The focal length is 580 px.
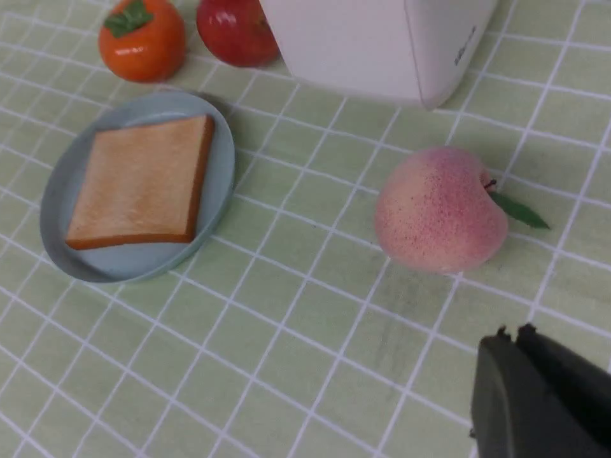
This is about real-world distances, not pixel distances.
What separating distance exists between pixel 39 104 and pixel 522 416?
2.090ft

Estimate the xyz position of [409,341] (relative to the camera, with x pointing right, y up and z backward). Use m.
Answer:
(0.066, -0.072, -0.369)

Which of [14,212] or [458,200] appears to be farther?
[14,212]

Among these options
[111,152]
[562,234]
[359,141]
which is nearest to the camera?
[562,234]

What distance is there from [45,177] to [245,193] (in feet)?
0.732

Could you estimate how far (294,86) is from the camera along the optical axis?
505 millimetres

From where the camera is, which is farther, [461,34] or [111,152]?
[111,152]

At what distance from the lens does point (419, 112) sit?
44.9 centimetres

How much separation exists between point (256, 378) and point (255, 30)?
0.919ft

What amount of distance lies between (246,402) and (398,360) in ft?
0.348

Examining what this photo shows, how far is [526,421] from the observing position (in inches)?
3.33

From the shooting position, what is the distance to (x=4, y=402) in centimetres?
45.0

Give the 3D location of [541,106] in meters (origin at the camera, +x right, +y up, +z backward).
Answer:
(0.167, 0.087, -0.418)

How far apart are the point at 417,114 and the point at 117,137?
266 millimetres

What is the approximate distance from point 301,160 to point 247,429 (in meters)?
0.209

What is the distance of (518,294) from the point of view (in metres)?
0.361

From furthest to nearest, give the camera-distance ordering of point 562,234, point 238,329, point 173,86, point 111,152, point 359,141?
point 173,86
point 111,152
point 359,141
point 238,329
point 562,234

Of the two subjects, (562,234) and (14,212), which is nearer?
(562,234)

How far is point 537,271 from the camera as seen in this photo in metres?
0.364

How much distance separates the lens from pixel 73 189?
0.529 metres

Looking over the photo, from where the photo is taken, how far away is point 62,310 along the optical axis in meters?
0.473

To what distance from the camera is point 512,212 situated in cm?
37.8

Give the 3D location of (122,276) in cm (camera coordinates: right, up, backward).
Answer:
(-14.9, -3.9, -46.6)
